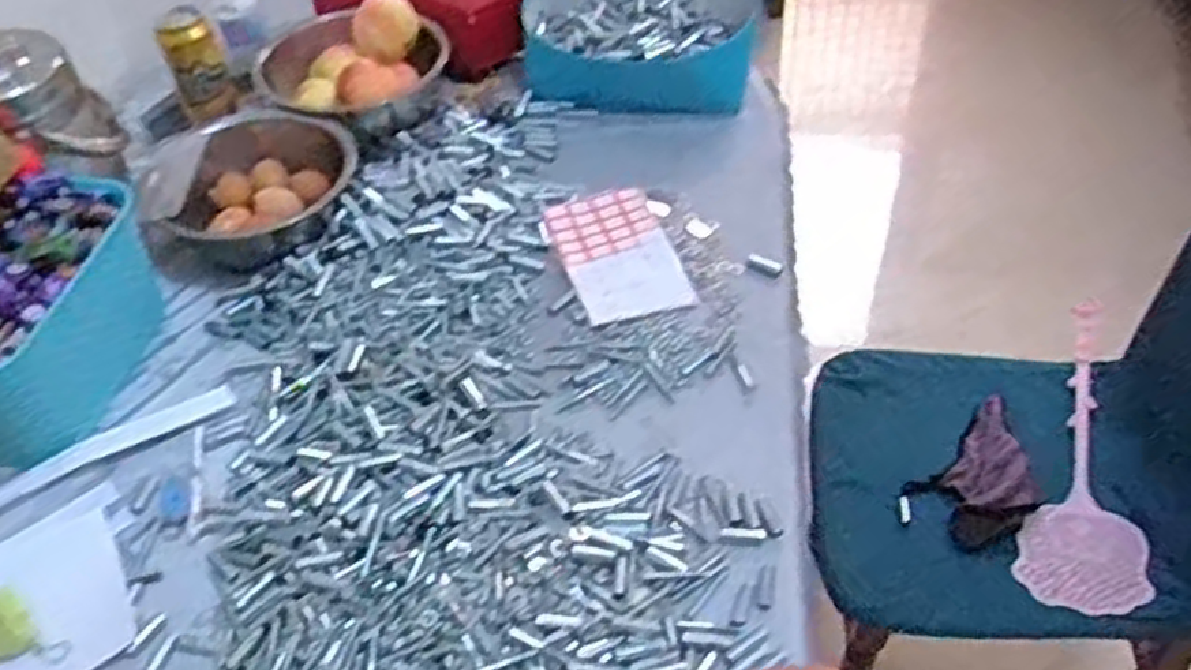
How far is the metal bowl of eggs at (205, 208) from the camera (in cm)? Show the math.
Edge pixels: (136, 182), (351, 182)
Real span ≈ 24.1 cm
Span in pixels = 351 − 136 = 215 px
Focal length ≈ 990 px
Depth = focal length × real span / span in pixels = 990 × 24.1 / 215 = 111.0 cm
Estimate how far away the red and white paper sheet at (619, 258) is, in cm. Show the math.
Edge pixels: (588, 195), (647, 317)
Real span ≈ 15.1 cm
Span in pixels = √((647 − 588)² + (317 − 195)²) = 136 px
Depth = focal length × real span / span in pixels = 990 × 15.1 / 136 = 109.9 cm
